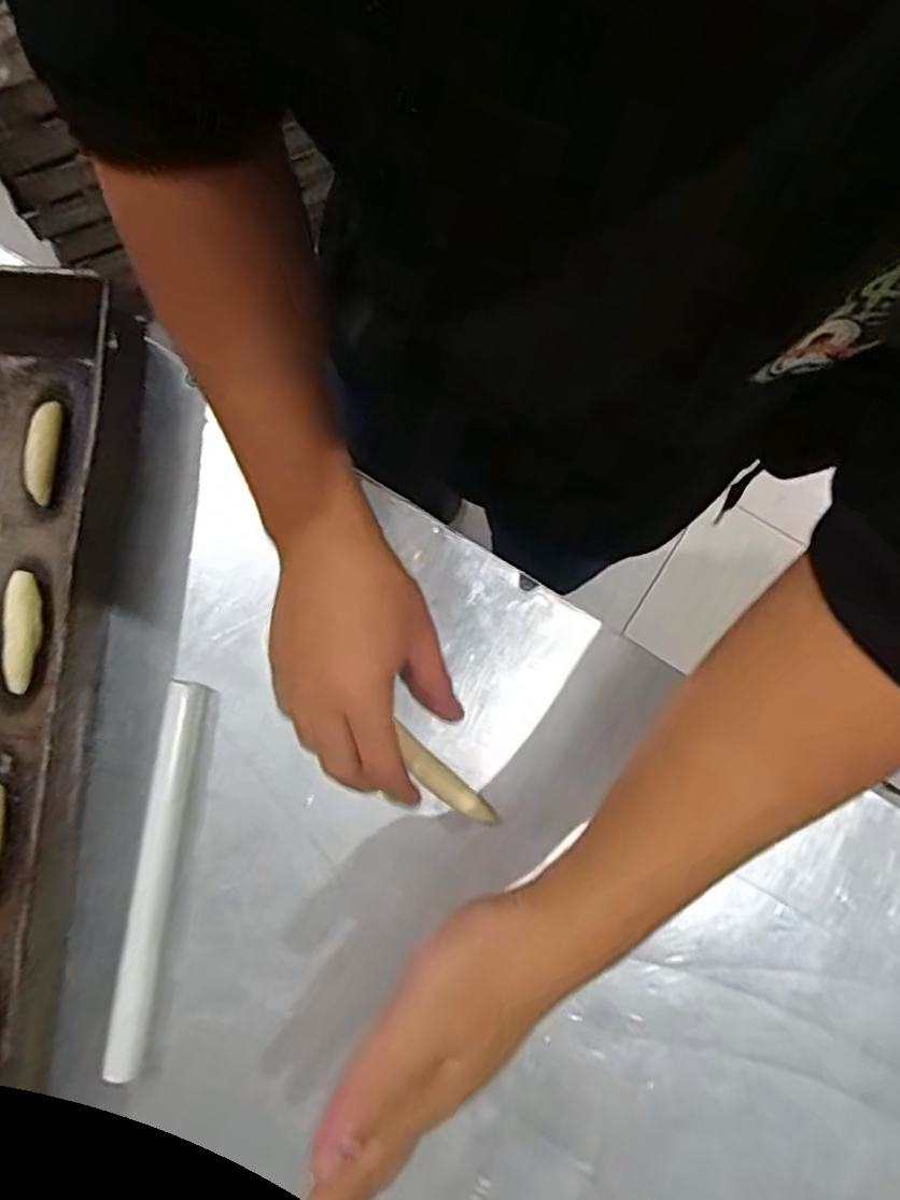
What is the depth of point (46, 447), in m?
0.430
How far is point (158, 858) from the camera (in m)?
0.383
